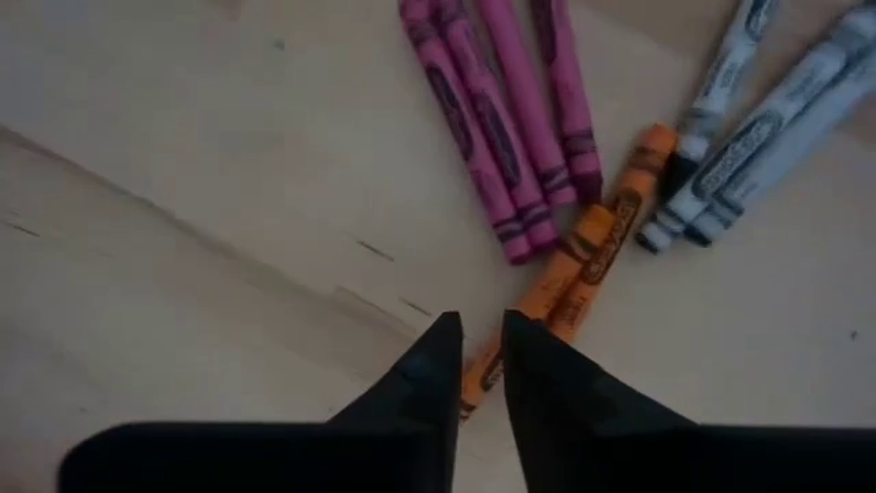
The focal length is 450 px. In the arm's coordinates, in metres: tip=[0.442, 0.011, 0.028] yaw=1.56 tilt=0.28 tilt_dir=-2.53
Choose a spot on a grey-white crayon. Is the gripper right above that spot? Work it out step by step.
Grey-white crayon: pixel (850, 40)
Where the gripper would land: (490, 293)
Error right in the image ~ 0.091 m
Error up in the image ~ 0.071 m
Image right, in the arm's axes = (cos(yaw), sin(yaw)) = (cos(1.56), sin(1.56)) = (0.011, 1.000)
Image up, in the arm's axes = (-sin(yaw), cos(yaw)) = (-1.000, 0.011)
Move = error right * image right + error up * image up = 0.091 * (0.011, 1.000) + 0.071 * (-1.000, 0.011) = (-0.070, 0.092) m
Goal = tip + move = (0.442, 0.011) + (-0.070, 0.092) = (0.372, 0.103) m
Distance to move = sqrt((-0.070)**2 + 0.092**2) = 0.116 m
Lined up (within 0.02 m)? 0.116 >= 0.02, so no
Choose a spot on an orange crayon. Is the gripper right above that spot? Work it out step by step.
Orange crayon: pixel (637, 186)
Where the gripper would land: (490, 293)
Error right in the image ~ 0.041 m
Error up in the image ~ 0.033 m
Image right, in the arm's axes = (cos(yaw), sin(yaw)) = (cos(1.56), sin(1.56)) = (0.011, 1.000)
Image up, in the arm's axes = (-sin(yaw), cos(yaw)) = (-1.000, 0.011)
Move = error right * image right + error up * image up = 0.041 * (0.011, 1.000) + 0.033 * (-1.000, 0.011) = (-0.033, 0.041) m
Goal = tip + move = (0.442, 0.011) + (-0.033, 0.041) = (0.409, 0.052) m
Distance to move = sqrt((-0.033)**2 + 0.041**2) = 0.053 m
Lined up (within 0.02 m)? 0.053 >= 0.02, so no
